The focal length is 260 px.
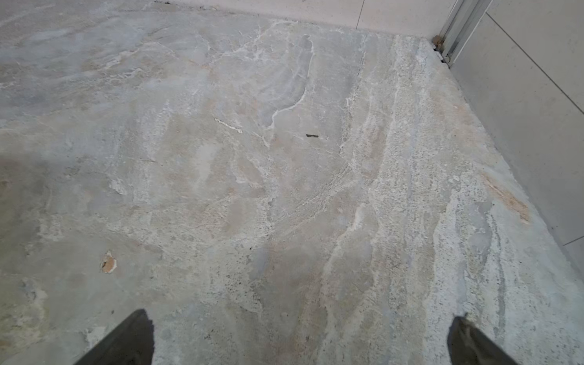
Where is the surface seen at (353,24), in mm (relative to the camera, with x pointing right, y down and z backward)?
(94, -223, -384)

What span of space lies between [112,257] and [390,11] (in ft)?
1.41

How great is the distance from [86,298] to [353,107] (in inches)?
9.89

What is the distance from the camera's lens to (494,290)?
0.18m

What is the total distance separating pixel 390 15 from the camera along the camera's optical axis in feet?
1.23

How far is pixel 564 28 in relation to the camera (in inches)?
9.86

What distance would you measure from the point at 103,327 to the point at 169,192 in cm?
8.2

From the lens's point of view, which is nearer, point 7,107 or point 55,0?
point 7,107

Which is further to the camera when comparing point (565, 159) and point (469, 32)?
point (469, 32)

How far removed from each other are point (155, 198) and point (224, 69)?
0.15 m

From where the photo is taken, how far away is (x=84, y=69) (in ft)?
0.87

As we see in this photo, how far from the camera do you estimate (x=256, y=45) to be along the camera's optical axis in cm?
31.7

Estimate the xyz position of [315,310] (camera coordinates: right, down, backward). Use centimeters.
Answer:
(1.6, 7.4, -16.5)

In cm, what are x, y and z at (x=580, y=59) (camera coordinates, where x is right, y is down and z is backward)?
(29.3, -11.8, -23.8)

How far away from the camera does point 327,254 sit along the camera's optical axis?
185mm

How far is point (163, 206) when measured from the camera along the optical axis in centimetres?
19.5

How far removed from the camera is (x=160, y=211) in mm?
192

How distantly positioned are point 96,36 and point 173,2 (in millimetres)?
112

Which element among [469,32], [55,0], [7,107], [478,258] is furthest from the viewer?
[469,32]

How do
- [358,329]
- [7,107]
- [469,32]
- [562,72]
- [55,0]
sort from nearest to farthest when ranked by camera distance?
[358,329], [7,107], [562,72], [55,0], [469,32]

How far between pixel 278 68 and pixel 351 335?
25.3cm

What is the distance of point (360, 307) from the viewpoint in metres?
0.17

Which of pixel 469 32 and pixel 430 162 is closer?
pixel 430 162
